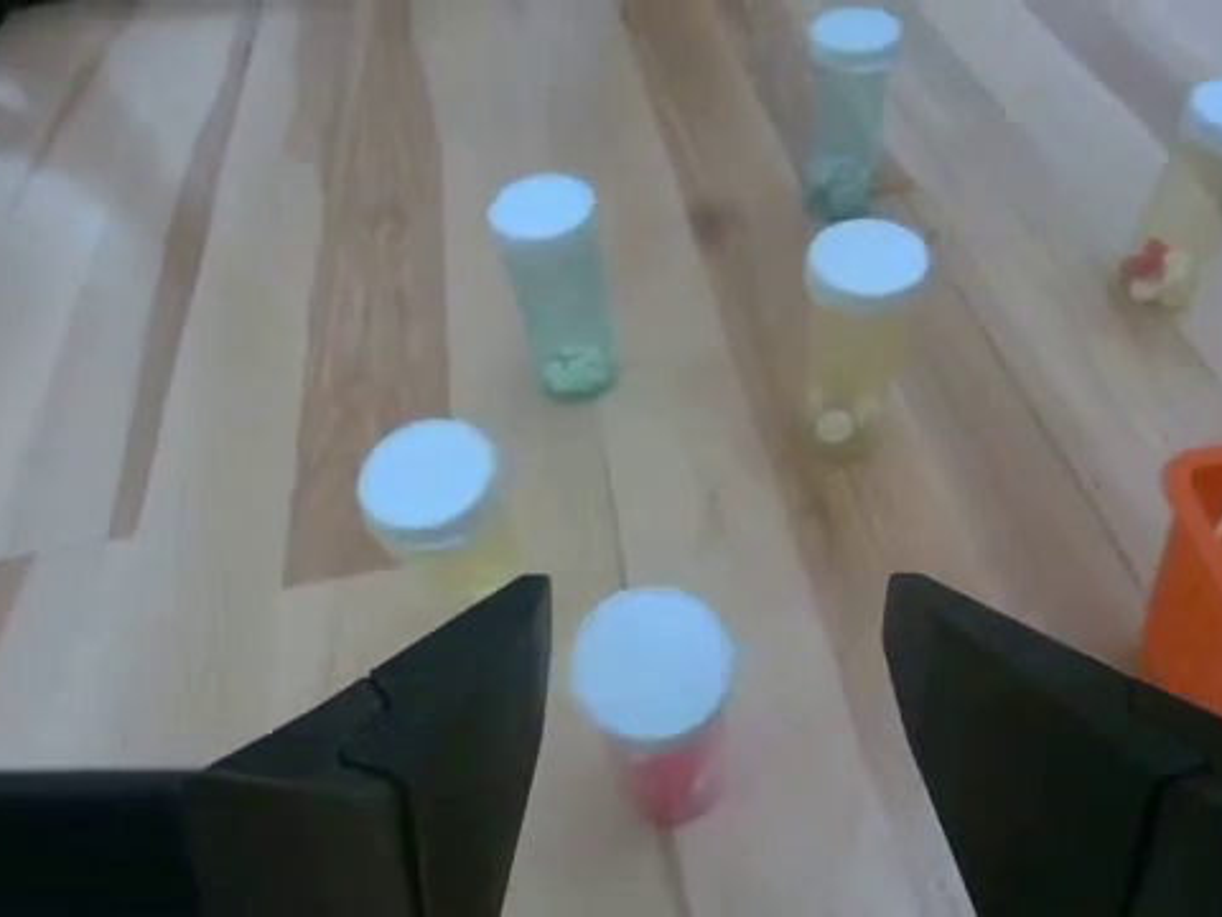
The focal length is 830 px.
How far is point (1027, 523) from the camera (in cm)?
21.0
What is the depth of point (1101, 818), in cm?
6.4
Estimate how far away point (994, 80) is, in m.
0.33
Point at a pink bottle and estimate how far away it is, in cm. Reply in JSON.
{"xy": [653, 701], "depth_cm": 12.7}
